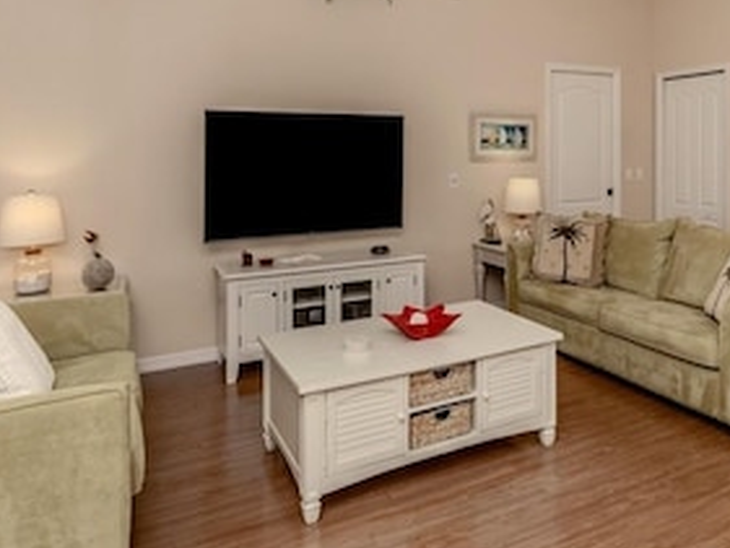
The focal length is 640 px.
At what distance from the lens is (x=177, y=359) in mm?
4207

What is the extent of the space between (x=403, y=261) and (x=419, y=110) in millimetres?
1187

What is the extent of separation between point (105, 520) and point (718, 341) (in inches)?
98.7

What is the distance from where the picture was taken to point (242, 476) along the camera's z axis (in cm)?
280

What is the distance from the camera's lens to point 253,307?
3.91 meters

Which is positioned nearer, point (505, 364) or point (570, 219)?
point (505, 364)

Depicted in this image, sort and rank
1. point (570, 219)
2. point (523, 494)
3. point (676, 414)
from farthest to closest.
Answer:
point (570, 219), point (676, 414), point (523, 494)

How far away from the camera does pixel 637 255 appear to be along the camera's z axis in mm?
3768

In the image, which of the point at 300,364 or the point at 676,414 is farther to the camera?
the point at 676,414

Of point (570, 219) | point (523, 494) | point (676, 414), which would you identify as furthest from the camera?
point (570, 219)

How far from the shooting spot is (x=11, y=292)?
3.82 meters

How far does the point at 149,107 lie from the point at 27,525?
8.91 feet

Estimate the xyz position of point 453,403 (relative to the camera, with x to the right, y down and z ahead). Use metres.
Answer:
(0.38, 0.50, 2.67)

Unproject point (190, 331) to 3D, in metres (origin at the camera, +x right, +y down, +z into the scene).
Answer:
(-1.04, 0.31, 4.22)

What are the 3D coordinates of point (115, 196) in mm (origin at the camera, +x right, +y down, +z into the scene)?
(-1434, -495, 3934)

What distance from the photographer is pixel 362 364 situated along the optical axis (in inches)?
99.9

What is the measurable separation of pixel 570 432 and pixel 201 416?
179 centimetres

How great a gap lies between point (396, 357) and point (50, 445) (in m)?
1.24

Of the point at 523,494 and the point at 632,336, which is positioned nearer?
the point at 523,494

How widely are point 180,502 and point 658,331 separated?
2.26 m

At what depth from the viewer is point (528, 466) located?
274 centimetres

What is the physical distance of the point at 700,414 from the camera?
309 centimetres

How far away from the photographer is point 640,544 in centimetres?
220
